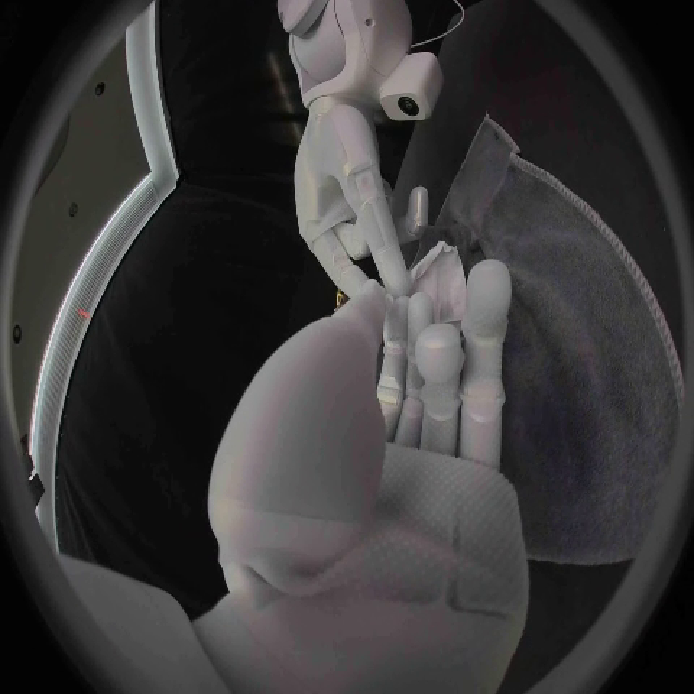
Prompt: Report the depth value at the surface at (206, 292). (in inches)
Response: 29.6 in.

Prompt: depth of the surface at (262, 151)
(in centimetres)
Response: 84.1 cm.

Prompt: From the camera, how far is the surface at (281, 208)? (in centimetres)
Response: 93.6 cm.

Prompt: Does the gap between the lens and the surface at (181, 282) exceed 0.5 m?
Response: Yes.

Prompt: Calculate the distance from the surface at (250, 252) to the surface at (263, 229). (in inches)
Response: 5.2 in.

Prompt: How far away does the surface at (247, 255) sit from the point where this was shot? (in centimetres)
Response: 83.5 cm.

